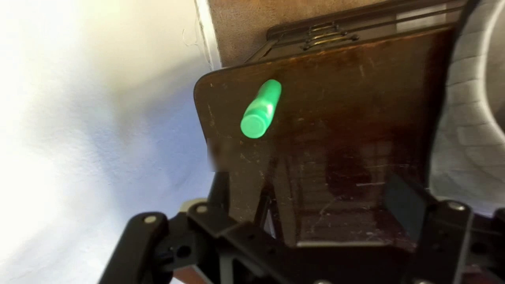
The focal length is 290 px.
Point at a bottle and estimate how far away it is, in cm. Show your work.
Pixel: (262, 107)
Edge pixels: (250, 103), (274, 114)
Size in pixels = √((274 - 250)² + (114 - 103)²) = 26 px
True size ≈ 2.3 cm
Distance = focal length · true size / size in pixels = 290 · 2.3 / 26 = 25.7 cm
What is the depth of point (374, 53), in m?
0.291
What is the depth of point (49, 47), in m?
0.432
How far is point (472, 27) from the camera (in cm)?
24.1
